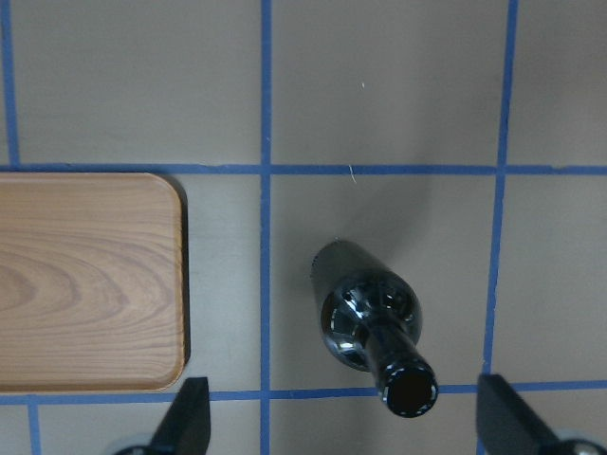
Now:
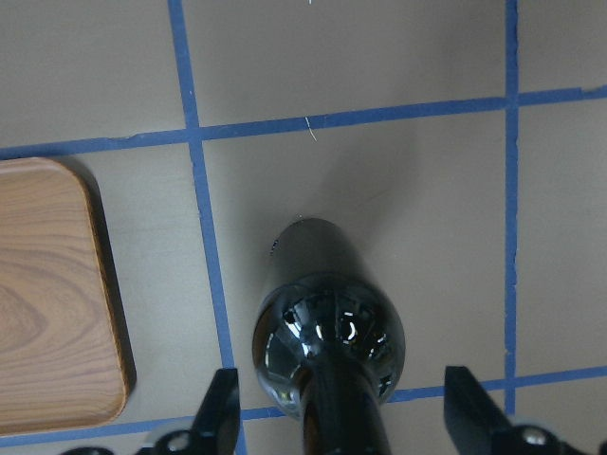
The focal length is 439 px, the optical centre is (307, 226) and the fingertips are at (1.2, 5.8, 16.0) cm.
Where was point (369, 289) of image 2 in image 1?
[402, 283]
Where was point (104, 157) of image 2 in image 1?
[195, 178]
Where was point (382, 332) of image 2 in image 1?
[410, 313]
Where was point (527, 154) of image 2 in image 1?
[510, 211]
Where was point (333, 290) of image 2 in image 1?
[376, 281]
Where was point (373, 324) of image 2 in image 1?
[404, 306]
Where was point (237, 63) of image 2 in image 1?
[305, 121]
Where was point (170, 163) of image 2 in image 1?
[244, 188]
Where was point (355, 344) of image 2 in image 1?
[394, 314]
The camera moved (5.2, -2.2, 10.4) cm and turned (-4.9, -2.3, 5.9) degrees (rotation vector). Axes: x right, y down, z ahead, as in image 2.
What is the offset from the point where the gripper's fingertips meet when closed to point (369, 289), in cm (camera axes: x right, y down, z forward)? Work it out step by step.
Match in image 1: (402, 283)
Lens distortion: small
With the camera's turn undone = (402, 283) rotated by (4.9, 2.3, -5.9) degrees = (423, 235)
Parallax in x = 423 - 369 = 54 px
Pixels from centre = 423 - 307 = 116 px
Depth = (focal length * move right - pixels from centre * move ahead) / parallax = (439 * 5.2 - 116 * 10.4) / 54 = (2282.8 - 1206.4) / 54 = 1076.4 / 54 = 19.9 cm
Right of the camera = (x - centre x) * depth / focal length = (369 - 307) * 19.9 / 439 = 2.8 cm
Down from the camera = (y - centre y) * depth / focal length = (289 - 226) * 19.9 / 439 = 2.9 cm
Offset = (right, down, depth) - fingertips = (2.8, 2.9, 19.9) - (1.2, 5.8, 16.0) = (1.6, -2.9, 3.9) cm
Is that point where the fingertips would close? no
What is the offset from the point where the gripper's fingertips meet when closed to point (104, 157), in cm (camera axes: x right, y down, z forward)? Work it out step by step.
Match in image 1: (195, 178)
Lens distortion: small
With the camera's turn undone = (195, 178) rotated by (4.9, 2.3, -5.9) degrees = (206, 151)
Parallax in x = 206 - 104 = 102 px
Pixels from centre = 206 - 307 = -101 px
Depth = (focal length * move right - pixels from centre * move ahead) / parallax = (439 * 5.2 - (-101) * 10.4) / 102 = (2282.8 - (-1050.4)) / 102 = 3333.2 / 102 = 32.7 cm
Right of the camera = (x - centre x) * depth / focal length = (104 - 307) * 32.7 / 439 = -15.1 cm
Down from the camera = (y - centre y) * depth / focal length = (157 - 226) * 32.7 / 439 = -5.1 cm
Offset = (right, down, depth) - fingertips = (-15.1, -5.1, 32.7) - (1.2, 5.8, 16.0) = (-16.3, -10.9, 16.7) cm
Is that point where the fingertips would close? no
